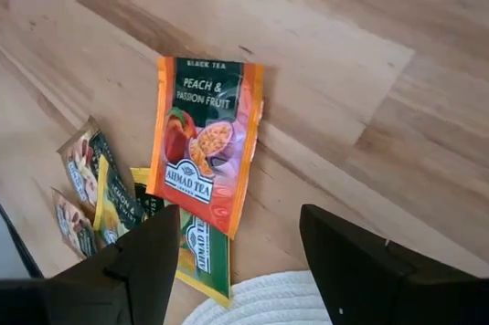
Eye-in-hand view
### If a divider is placed between the green packet seen at <203, 272> and the brown packet seen at <75, 224>, on which side of it in the image does the brown packet seen at <75, 224> end up, right or left?
Left

### To move the view from the green packet seen at <203, 272> over to the brown packet seen at <75, 224>, should the frame pan right or left?
Left

### Moving straight from the camera at a steady speed, which of the brown packet seen at <75, 224> or the orange peach tea packet seen at <210, 89> would be reached sooner?
The orange peach tea packet

### Cropping slivers off the image's lower edge, which object is lost sooner, the orange peach tea packet seen at <210, 89> or the green packet seen at <203, 272>?
The green packet

### Ranking the objects by how close they appear to the image's bottom edge, closest first, does the green packet seen at <203, 272> rank above the orange peach tea packet seen at <210, 89>?
Yes

